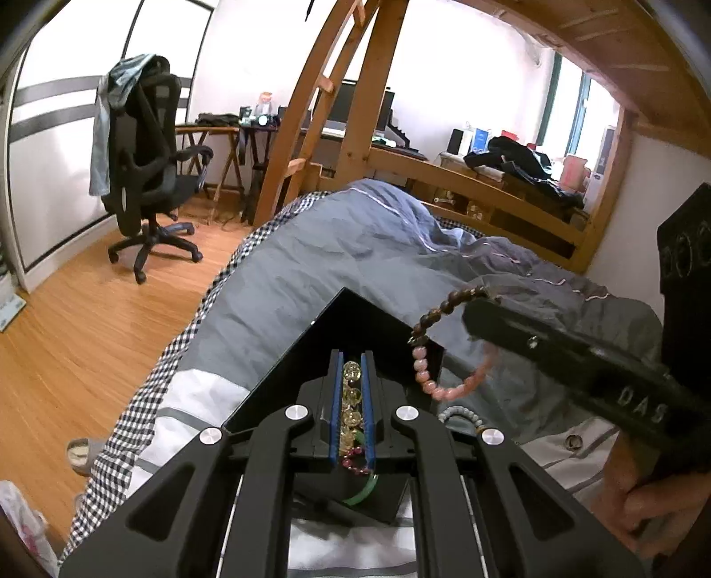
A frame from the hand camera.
depth order the point at (125, 314) vs the point at (189, 218) - farther: the point at (189, 218)
range delta the point at (256, 271) minus the point at (565, 379): 0.250 m
Euclidean distance the point at (201, 224) to the point at (565, 379): 2.066 m
